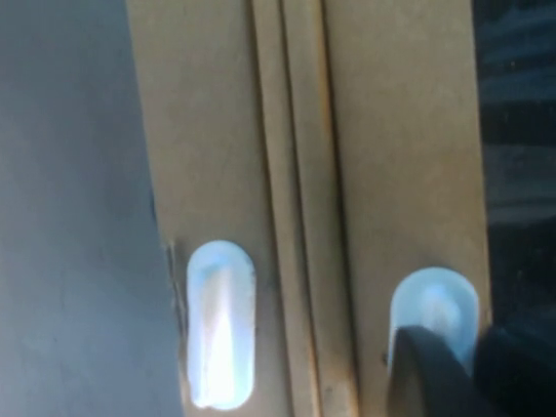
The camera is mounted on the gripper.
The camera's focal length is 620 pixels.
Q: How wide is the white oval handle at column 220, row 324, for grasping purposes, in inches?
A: approx. 0.6 in
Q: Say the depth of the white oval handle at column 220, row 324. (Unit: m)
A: approx. 0.128 m
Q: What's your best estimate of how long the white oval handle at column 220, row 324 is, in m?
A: approx. 0.038 m
